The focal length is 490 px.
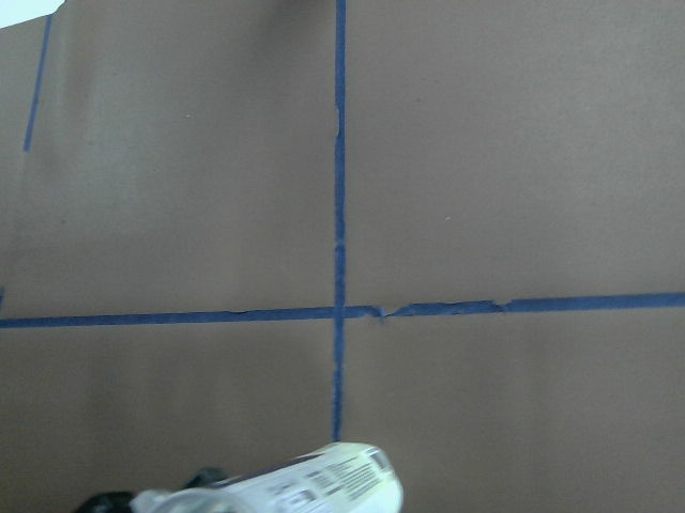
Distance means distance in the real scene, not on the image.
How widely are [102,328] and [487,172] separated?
1.300 feet

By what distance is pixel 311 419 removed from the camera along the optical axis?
15.96 inches

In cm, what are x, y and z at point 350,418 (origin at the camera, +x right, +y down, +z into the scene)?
(0.5, 13.1, 39.6)

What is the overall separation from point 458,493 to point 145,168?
43.0 cm

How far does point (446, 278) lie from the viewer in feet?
1.305

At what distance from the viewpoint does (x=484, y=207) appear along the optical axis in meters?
0.401

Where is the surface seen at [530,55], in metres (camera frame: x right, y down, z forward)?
(0.158, -0.170, 0.419)

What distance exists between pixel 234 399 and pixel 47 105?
0.438 meters

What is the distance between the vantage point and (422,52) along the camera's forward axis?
17.79 inches

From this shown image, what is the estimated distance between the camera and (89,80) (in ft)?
1.916

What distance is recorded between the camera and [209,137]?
0.507 m

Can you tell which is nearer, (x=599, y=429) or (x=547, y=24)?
(x=599, y=429)

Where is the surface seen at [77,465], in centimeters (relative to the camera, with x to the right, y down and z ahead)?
(-25.1, 19.9, 46.6)

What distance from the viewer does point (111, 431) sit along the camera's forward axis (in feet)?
1.519

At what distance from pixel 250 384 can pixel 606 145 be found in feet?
1.144

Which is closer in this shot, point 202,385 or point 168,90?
point 202,385

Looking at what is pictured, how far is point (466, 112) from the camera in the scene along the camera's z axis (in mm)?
425

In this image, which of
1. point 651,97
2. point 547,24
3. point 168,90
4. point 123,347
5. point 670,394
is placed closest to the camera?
point 670,394

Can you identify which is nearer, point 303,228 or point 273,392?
point 273,392

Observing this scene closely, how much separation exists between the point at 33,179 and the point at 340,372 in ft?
1.434

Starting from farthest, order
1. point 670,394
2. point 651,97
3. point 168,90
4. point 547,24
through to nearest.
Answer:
point 168,90
point 547,24
point 651,97
point 670,394

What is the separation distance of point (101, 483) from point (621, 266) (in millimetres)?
479

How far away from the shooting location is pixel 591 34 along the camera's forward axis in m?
0.406
